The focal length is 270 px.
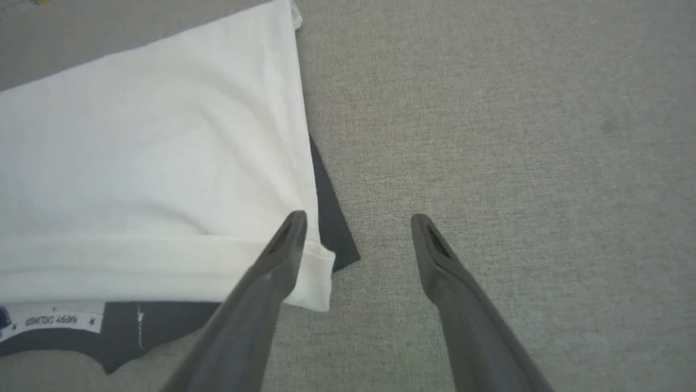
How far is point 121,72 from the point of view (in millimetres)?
207

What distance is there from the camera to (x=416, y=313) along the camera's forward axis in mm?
131

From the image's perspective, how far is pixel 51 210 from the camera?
17.5 centimetres

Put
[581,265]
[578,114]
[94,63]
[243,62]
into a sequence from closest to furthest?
[581,265], [578,114], [243,62], [94,63]

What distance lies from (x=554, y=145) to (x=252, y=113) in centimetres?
17.9

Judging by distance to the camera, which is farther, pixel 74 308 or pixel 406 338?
pixel 74 308

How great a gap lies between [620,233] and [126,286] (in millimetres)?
267

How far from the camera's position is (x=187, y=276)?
150 mm

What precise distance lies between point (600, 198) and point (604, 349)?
7.0 cm

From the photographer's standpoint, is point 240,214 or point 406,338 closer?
point 406,338

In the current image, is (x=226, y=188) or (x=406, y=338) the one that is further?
(x=226, y=188)

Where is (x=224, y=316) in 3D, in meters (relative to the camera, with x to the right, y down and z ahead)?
(-0.030, 0.029, 0.064)

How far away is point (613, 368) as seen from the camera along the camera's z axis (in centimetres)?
11.0

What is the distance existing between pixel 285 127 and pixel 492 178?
12.3 cm

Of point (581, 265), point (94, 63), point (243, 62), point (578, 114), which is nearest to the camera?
point (581, 265)

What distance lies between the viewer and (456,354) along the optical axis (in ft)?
0.218

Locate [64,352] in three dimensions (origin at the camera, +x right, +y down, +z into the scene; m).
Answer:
(-0.181, 0.101, 0.160)

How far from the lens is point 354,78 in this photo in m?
0.175

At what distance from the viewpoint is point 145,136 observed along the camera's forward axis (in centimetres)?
18.2

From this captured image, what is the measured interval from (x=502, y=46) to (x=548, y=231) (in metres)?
0.119

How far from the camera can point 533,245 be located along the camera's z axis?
5.12 inches

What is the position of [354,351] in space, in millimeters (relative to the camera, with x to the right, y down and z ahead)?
(3, 77, 131)

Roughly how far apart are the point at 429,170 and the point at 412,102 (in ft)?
0.150
